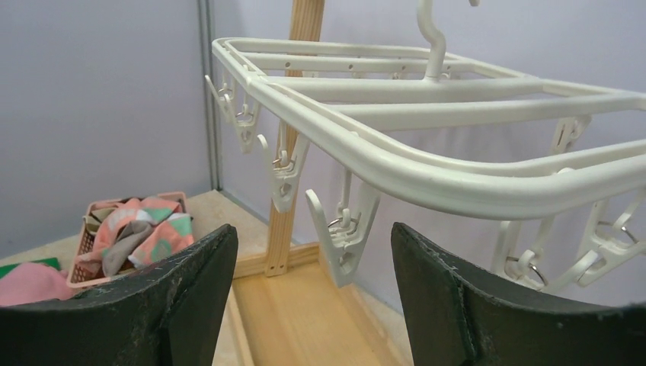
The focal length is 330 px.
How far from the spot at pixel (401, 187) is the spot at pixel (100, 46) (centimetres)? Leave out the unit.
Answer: 87.3
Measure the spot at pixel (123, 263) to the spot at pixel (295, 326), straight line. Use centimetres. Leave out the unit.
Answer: 33.0
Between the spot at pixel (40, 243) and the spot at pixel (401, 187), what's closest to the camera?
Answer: spot at pixel (401, 187)
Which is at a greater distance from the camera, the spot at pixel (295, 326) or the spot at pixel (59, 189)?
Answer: spot at pixel (59, 189)
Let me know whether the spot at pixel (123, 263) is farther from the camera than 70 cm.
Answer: No
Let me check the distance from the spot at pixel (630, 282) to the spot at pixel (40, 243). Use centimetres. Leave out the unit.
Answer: 113.6
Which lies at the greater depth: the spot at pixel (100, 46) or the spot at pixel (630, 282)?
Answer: spot at pixel (100, 46)
